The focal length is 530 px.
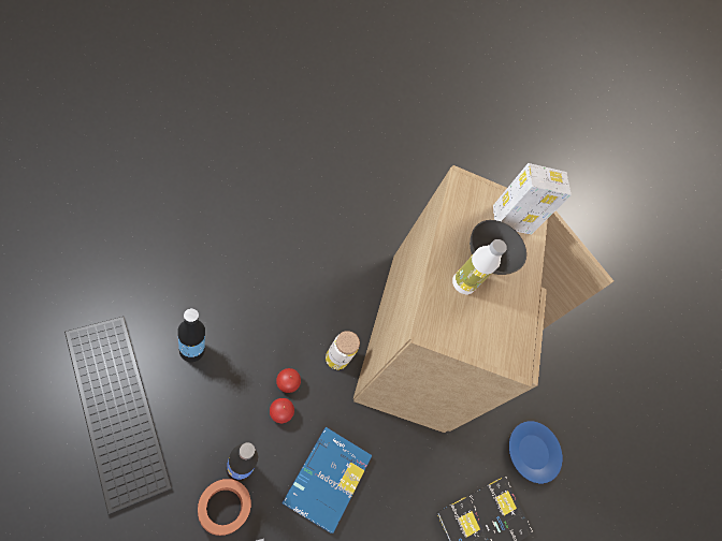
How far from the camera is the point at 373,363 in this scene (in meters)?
1.323

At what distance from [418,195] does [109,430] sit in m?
1.135

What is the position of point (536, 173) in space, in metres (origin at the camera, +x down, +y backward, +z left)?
(-0.206, -1.111, -0.373)

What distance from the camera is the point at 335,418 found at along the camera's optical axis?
1384 millimetres

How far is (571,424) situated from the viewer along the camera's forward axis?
1.551 metres

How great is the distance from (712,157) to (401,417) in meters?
2.016

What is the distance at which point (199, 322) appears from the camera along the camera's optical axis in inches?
48.54

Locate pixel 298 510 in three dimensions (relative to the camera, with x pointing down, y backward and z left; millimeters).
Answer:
(556, -1244, 144)

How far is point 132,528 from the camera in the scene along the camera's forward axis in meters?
1.166

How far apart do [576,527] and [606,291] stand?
800mm

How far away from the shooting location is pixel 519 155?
203.7 cm

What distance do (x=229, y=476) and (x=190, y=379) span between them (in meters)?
0.254

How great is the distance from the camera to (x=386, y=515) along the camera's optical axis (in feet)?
4.279

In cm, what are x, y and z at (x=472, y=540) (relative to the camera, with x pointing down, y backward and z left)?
(67.3, -131.6, -27.8)

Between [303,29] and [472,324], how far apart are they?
1.469m

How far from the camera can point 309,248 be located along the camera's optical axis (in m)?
1.600

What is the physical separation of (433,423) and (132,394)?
74.3 centimetres

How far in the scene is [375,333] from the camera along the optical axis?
1461mm
